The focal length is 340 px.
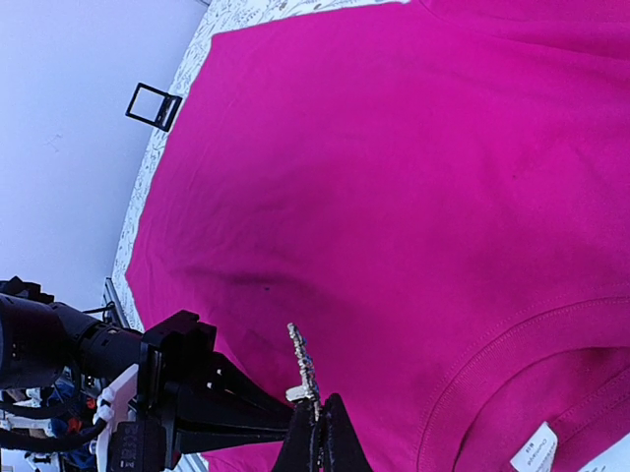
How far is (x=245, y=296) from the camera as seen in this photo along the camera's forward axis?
0.275 meters

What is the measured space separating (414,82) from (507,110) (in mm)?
68

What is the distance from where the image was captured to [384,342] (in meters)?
0.177

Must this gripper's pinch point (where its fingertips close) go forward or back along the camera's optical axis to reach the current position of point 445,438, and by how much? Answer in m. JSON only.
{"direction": "forward", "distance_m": 0.042}

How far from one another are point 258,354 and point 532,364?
19.5cm

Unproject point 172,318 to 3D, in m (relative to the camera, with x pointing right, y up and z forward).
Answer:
(-0.094, -0.055, 0.201)

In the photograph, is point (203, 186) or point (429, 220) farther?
point (203, 186)

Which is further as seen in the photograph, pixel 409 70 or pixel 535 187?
pixel 409 70

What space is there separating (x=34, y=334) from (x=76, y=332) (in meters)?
0.044

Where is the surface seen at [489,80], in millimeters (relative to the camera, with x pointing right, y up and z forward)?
(96, 86, 157)

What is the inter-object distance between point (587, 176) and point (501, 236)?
5.1 centimetres

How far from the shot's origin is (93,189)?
24.88 inches

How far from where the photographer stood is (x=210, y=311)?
311 mm

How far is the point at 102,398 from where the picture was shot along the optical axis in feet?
0.408

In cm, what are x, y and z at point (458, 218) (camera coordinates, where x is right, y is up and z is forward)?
(7.2, 0.8, 16.1)

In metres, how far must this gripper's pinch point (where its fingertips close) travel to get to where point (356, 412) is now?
0.101

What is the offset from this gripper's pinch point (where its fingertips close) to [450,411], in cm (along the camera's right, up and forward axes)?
(6.3, -3.4, 4.5)

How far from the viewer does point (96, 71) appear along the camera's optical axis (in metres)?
0.563

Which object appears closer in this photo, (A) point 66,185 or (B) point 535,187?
(B) point 535,187

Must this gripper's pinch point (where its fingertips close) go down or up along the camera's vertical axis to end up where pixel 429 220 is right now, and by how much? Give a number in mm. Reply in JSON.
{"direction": "up", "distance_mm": 60}

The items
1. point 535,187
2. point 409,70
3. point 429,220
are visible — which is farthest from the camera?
point 409,70

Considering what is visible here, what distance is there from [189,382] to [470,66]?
0.246m

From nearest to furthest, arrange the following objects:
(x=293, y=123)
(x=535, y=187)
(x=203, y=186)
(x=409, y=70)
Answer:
(x=535, y=187) → (x=409, y=70) → (x=293, y=123) → (x=203, y=186)

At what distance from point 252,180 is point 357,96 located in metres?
0.126

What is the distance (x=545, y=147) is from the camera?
0.430 ft

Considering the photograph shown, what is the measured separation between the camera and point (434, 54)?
18.7 centimetres

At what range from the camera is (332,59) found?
0.261 m
